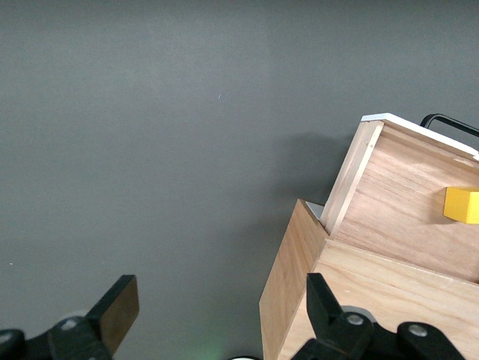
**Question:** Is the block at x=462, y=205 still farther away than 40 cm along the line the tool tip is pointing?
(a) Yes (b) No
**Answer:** (b) No

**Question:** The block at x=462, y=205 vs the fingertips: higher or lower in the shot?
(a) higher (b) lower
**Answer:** (a) higher

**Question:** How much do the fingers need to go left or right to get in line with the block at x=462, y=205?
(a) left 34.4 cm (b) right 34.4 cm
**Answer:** (b) right 34.4 cm

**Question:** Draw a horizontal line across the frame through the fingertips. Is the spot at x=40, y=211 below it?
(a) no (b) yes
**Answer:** (a) no

